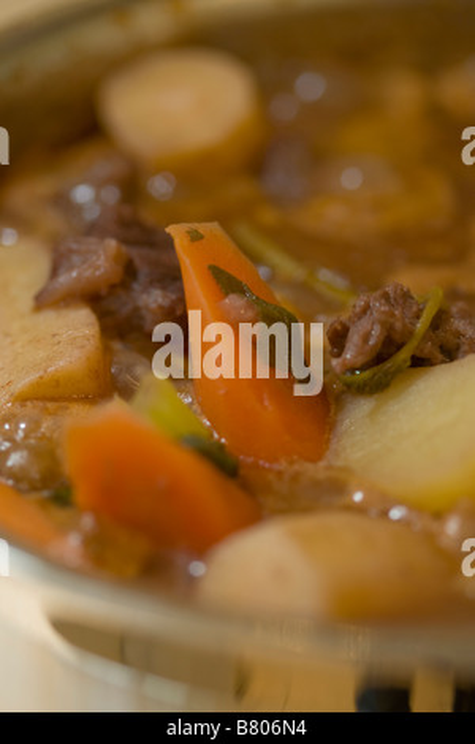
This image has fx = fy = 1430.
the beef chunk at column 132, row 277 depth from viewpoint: 0.303 meters.
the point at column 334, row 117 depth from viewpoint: 0.399 meters.
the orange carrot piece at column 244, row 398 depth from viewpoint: 0.269 meters.
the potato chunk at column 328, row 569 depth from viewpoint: 0.231 meters.
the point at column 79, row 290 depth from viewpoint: 0.297 meters.
